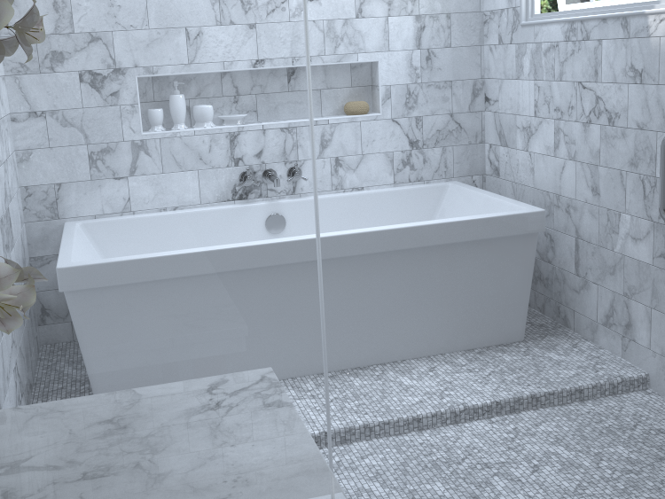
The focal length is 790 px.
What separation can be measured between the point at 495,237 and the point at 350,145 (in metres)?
1.30

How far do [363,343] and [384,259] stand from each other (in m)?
0.48

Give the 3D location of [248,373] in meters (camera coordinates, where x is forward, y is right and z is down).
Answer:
(1.23, -0.13, 0.19)

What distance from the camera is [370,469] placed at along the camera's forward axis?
3.62 meters

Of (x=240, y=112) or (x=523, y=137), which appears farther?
(x=240, y=112)

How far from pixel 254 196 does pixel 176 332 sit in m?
1.22

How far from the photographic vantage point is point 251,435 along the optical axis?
1.03 meters

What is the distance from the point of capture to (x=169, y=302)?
442 centimetres

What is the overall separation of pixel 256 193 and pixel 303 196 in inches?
12.4

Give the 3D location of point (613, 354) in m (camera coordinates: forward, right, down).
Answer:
(4.33, 1.51, 0.56)

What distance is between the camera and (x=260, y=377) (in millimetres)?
1211

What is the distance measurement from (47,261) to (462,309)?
2.74 m

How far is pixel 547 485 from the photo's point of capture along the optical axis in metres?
3.47

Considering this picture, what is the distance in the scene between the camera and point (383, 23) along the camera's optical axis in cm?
546

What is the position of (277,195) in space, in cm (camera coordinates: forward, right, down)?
(522, -36, -36)

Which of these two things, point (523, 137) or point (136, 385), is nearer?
point (136, 385)

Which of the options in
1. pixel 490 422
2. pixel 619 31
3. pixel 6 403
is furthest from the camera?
pixel 619 31

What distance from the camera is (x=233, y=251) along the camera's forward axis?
14.5ft

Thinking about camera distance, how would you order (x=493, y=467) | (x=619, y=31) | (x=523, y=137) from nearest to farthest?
(x=493, y=467)
(x=619, y=31)
(x=523, y=137)

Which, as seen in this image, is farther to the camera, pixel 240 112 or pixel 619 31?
pixel 240 112

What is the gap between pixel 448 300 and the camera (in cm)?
440

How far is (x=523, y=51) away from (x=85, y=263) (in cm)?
310

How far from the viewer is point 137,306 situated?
4.44 metres
